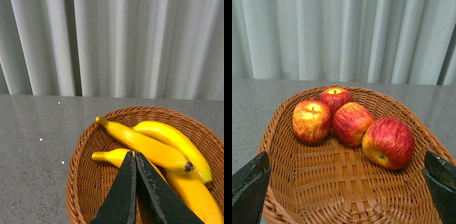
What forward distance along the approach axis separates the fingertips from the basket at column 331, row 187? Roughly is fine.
3 inches.
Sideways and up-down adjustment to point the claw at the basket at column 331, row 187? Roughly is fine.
0 inches left, 5 inches down.
